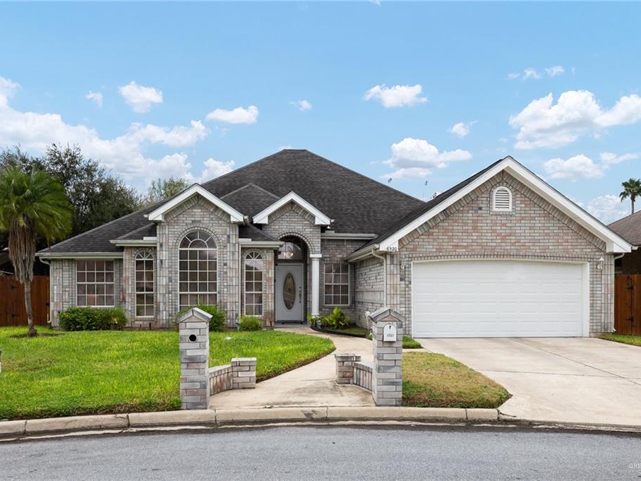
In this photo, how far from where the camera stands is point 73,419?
6.89 m

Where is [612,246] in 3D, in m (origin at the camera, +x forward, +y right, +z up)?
(15.22, 8.22, -0.16)

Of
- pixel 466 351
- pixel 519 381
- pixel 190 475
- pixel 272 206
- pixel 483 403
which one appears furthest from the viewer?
pixel 272 206

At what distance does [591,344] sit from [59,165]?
32.0m

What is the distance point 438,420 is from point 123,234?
1462 cm

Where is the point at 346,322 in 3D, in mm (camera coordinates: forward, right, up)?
(18049, 854, -2708)

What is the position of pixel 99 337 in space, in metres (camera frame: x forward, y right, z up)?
(14.53, -5.82, -2.55)

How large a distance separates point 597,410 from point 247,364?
5.10 meters

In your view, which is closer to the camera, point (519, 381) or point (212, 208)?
point (519, 381)

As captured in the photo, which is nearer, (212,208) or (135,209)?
(212,208)

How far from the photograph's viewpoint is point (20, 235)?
15.3 metres

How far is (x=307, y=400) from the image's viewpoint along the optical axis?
25.3 feet

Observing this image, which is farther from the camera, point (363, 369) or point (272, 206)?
point (272, 206)

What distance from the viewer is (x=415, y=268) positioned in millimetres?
15260

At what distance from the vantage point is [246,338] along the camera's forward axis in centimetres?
1390

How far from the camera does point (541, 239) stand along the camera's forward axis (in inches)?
607

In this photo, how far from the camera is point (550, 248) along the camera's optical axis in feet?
50.6

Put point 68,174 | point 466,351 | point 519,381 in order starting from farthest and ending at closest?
point 68,174
point 466,351
point 519,381

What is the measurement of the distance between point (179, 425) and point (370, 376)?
2.83 m

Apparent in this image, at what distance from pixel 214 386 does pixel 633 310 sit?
41.8 ft

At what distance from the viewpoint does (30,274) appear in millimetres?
15667

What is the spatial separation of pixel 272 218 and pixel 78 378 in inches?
431

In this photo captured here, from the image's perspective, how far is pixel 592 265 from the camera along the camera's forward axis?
15474 mm
